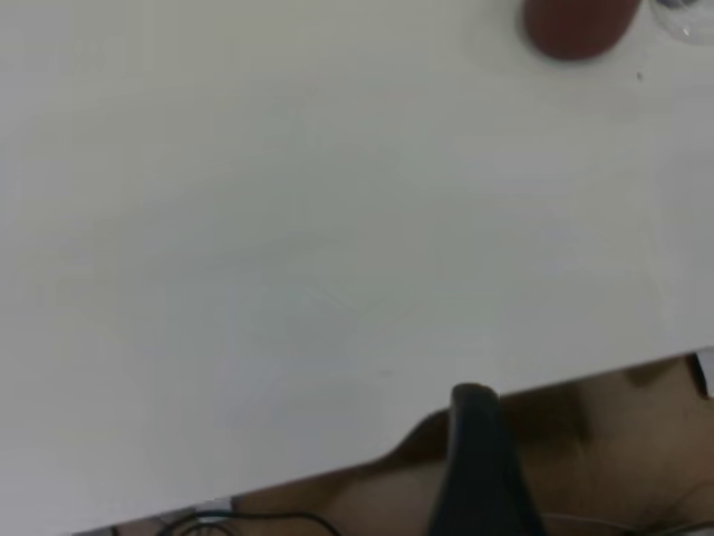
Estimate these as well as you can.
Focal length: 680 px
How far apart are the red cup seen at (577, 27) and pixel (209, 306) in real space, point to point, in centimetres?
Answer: 34 centimetres
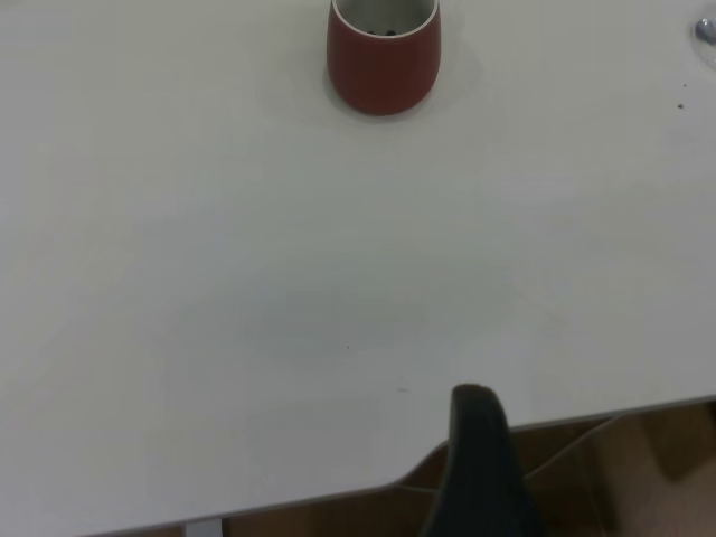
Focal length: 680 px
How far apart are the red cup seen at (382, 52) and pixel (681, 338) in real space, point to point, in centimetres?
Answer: 29 centimetres
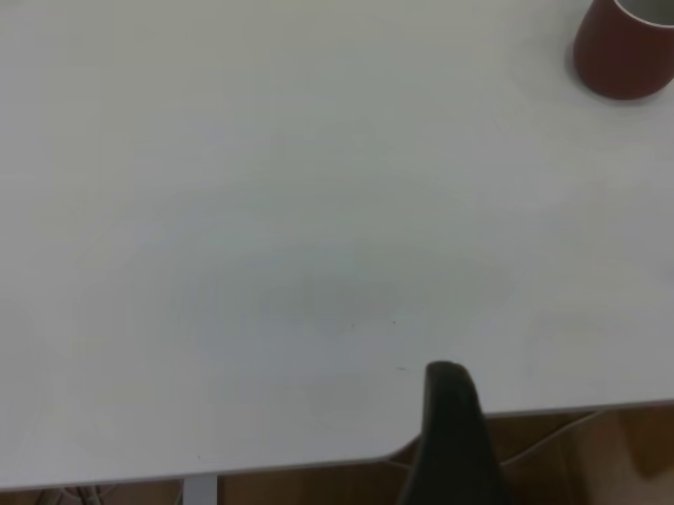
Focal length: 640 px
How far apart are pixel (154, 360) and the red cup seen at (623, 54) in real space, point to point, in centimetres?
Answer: 42 centimetres
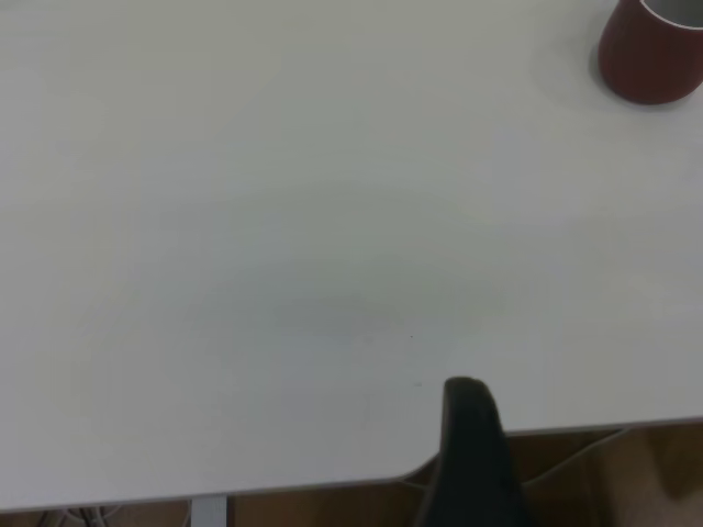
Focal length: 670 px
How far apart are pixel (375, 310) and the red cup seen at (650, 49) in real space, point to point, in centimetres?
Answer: 27 centimetres
